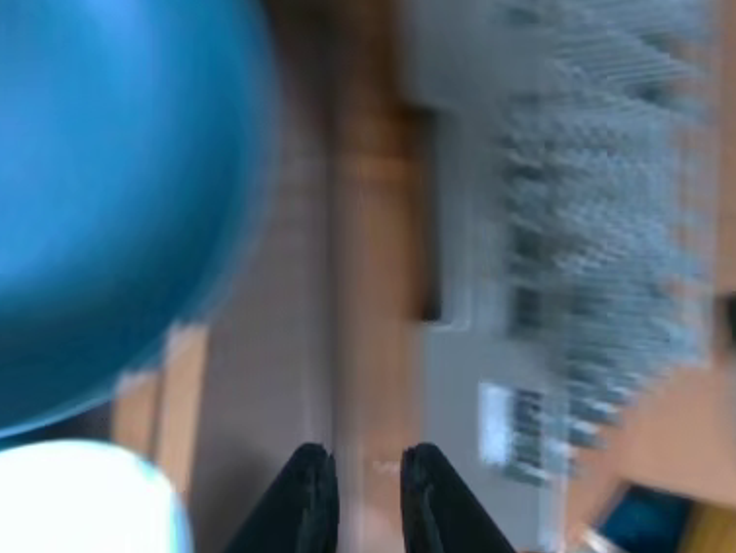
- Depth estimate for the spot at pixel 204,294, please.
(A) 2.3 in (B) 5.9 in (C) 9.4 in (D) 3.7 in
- C
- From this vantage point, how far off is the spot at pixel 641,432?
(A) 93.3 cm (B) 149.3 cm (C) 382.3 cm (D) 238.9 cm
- A
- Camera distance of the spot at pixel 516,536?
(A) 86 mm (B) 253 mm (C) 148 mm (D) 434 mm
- D
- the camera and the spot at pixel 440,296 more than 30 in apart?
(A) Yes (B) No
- B
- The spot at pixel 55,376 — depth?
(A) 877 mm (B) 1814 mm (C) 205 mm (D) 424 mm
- C
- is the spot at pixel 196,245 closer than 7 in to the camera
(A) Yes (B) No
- B
